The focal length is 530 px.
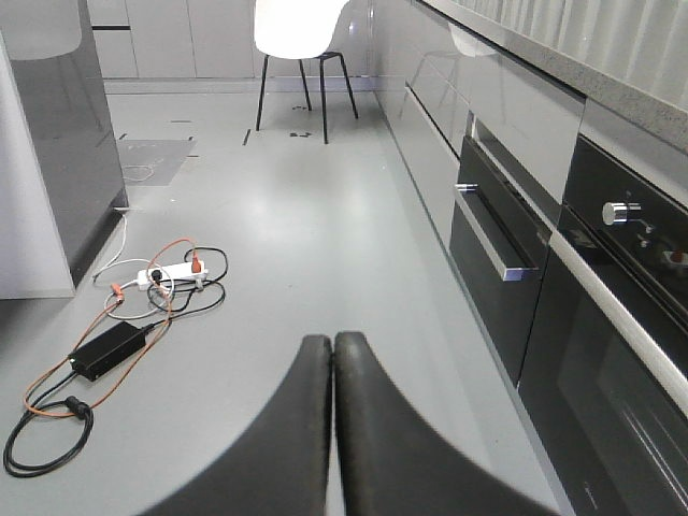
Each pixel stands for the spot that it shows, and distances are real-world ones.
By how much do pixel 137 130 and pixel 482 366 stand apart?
2478 mm

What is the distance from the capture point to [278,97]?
3736mm

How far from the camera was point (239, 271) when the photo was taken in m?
1.827

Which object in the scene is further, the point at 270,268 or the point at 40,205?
the point at 270,268

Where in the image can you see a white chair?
(299, 27)

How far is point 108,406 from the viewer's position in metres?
1.302

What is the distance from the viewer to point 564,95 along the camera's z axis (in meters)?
0.900

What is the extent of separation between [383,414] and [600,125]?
83.9 cm

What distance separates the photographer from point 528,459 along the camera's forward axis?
3.849ft

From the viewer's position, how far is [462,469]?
68mm

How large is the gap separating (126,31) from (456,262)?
121.07 inches

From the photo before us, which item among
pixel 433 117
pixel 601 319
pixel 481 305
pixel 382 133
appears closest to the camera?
pixel 601 319

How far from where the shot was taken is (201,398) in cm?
132.5

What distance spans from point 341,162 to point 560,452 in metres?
1.897

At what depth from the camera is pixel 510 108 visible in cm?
116.4

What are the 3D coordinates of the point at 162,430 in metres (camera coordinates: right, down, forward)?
(-0.387, 0.452, 1.241)

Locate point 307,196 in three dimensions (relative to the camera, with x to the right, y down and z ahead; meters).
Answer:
(-0.098, -0.175, 2.363)

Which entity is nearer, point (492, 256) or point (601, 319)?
point (601, 319)
